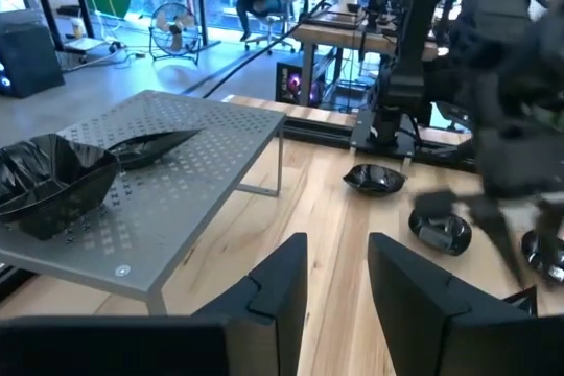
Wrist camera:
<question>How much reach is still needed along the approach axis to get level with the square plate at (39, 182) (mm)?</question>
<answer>152 mm</answer>
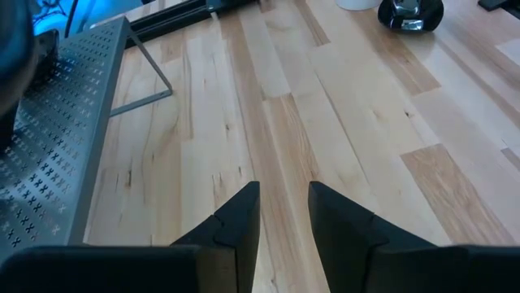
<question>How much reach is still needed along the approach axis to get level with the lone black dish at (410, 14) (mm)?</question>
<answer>319 mm</answer>
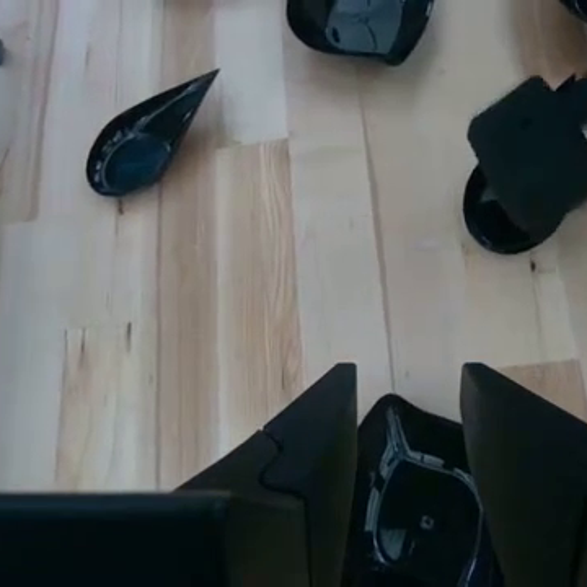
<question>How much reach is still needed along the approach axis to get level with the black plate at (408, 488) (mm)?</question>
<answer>94 mm</answer>
